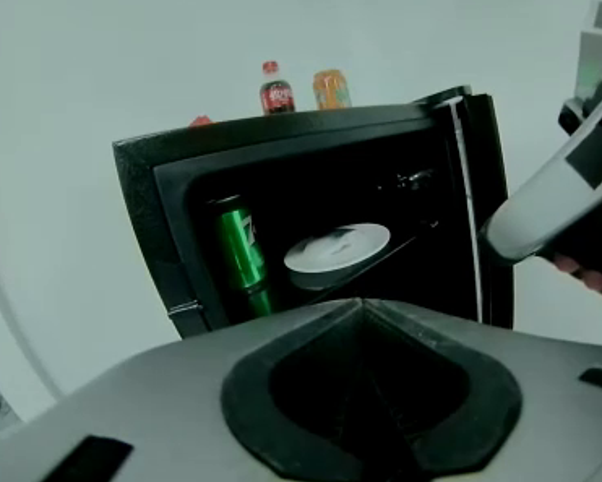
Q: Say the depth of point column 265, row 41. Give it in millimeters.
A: 523 millimeters
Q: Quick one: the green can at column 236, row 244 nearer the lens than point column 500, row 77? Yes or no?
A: yes
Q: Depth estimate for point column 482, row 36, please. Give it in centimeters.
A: 36.5 centimeters
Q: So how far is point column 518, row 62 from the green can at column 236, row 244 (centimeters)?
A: 73.0 centimeters
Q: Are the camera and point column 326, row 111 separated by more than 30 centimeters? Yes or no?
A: no
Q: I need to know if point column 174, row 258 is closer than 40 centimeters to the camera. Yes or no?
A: yes
